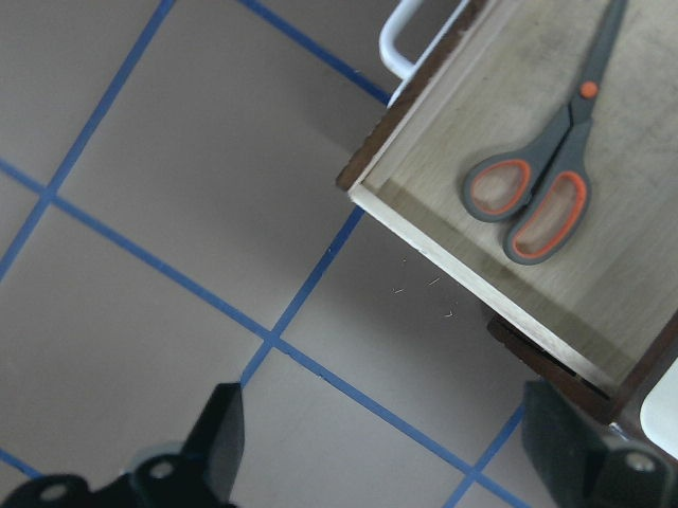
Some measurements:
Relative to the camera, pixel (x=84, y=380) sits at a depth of 45.3 centimetres.
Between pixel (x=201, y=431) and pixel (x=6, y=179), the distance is 43.3 centimetres.
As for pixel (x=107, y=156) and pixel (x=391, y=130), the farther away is pixel (x=107, y=156).
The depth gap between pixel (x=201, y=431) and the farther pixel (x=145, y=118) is 31.8 centimetres.
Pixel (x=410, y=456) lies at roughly 46.3 centimetres from the camera.
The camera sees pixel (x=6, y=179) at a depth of 44.1 centimetres.
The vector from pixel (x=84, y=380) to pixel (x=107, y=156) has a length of 20.8 centimetres.
